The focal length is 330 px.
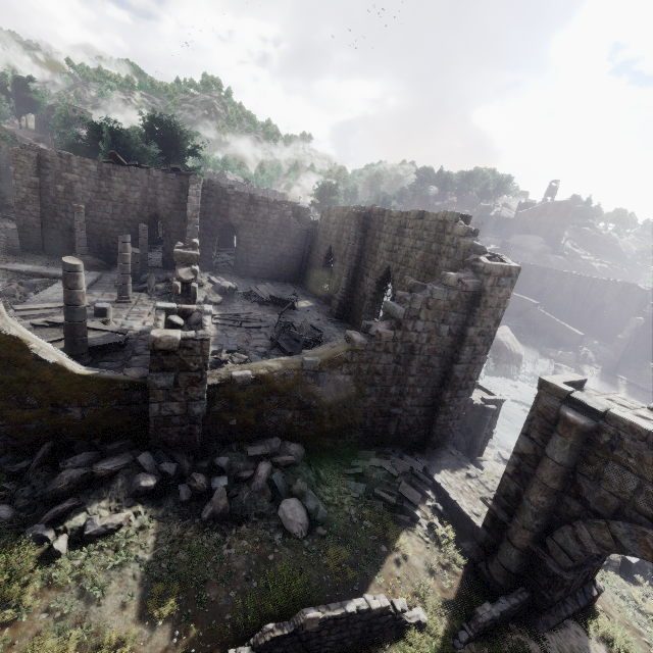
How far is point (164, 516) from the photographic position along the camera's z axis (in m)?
7.65

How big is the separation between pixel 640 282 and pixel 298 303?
255ft

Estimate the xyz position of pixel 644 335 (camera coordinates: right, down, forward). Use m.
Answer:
(31.91, 0.87, 32.78)

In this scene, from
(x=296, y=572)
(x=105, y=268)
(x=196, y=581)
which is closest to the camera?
(x=196, y=581)

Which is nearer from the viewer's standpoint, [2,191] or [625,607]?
[625,607]

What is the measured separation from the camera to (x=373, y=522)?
933 centimetres

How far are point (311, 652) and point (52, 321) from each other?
12.7 metres

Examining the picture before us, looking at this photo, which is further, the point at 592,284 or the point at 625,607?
the point at 592,284

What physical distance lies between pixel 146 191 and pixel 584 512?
28.2 metres

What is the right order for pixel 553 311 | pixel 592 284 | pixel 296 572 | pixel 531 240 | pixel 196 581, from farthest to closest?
pixel 531 240 > pixel 553 311 > pixel 592 284 > pixel 296 572 > pixel 196 581

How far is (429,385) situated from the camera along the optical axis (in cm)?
1198

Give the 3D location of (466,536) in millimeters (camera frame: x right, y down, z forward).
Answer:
(4226, 6317, 9836)

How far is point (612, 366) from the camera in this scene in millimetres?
31891

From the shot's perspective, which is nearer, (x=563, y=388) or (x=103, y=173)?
(x=563, y=388)

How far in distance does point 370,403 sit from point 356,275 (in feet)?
33.5

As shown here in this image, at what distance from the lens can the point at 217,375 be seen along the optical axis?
9.20 metres

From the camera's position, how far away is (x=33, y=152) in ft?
66.5

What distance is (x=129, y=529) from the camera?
281 inches

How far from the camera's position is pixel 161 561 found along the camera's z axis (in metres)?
6.70

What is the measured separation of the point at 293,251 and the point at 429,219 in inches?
647

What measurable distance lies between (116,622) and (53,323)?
1009cm

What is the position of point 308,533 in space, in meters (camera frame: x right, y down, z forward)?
(-0.45, 5.26, 8.30)

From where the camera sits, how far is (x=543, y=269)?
48.1 m
